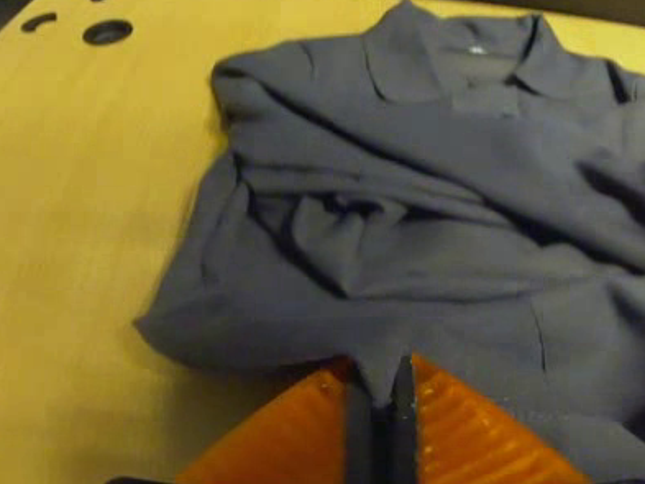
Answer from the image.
Comparing the spot at pixel (161,466) with the dark grey polo shirt at (452,219), the object at greater depth is the dark grey polo shirt at (452,219).
The Euclidean distance from the dark grey polo shirt at (452,219) to the spot at pixel (161,466) measures 226 millimeters.
The depth at the spot at pixel (260,445) is 111 millimeters.
The direct distance between the spot at pixel (432,268) and the spot at pixel (181,453) works out to 175 millimeters.
Comparing the spot at pixel (230,31) and the spot at pixel (432,268), the more distant object is the spot at pixel (230,31).
